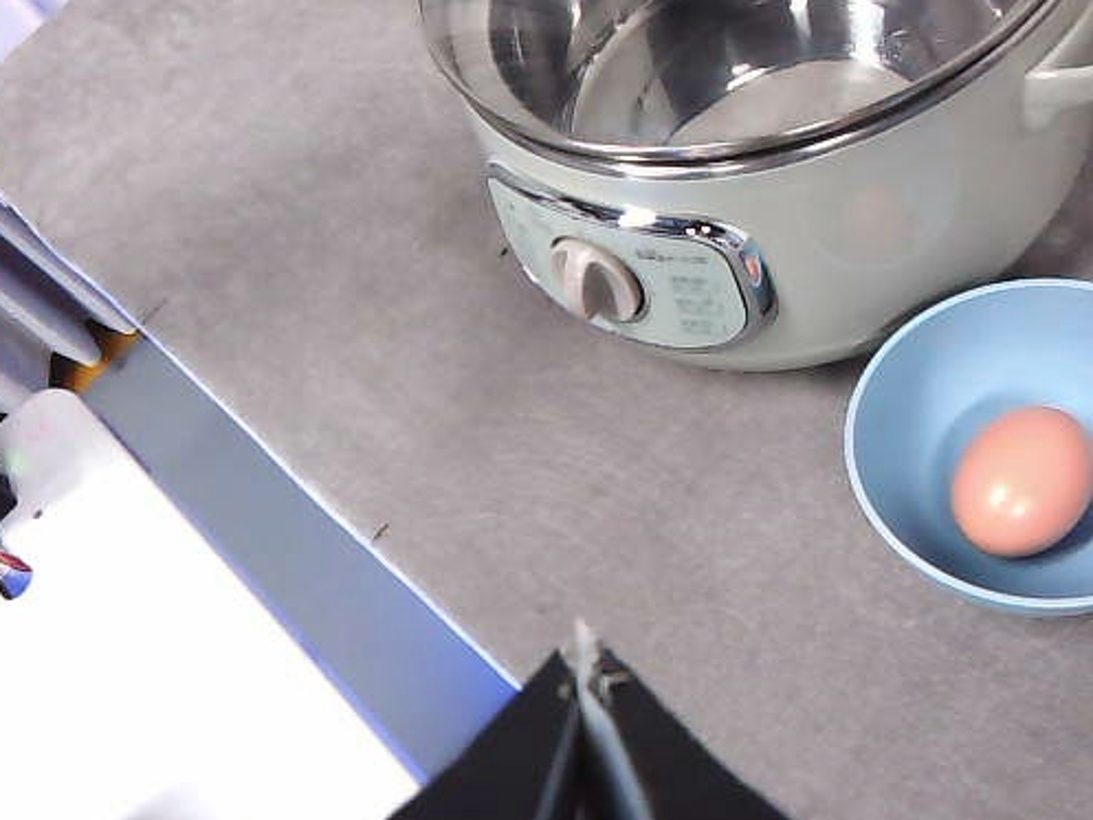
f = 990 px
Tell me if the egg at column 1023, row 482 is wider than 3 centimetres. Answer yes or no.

yes

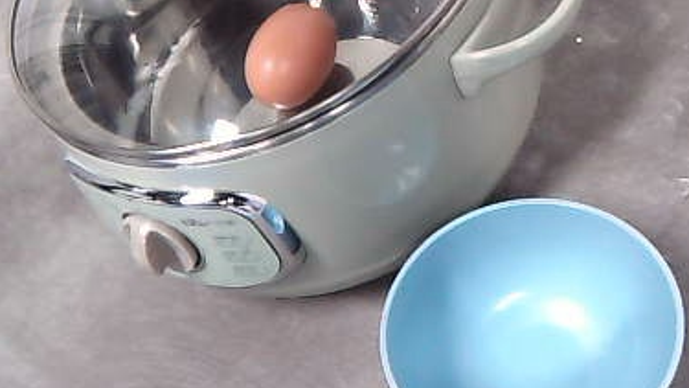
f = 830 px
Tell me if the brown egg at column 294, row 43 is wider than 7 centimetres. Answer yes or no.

no

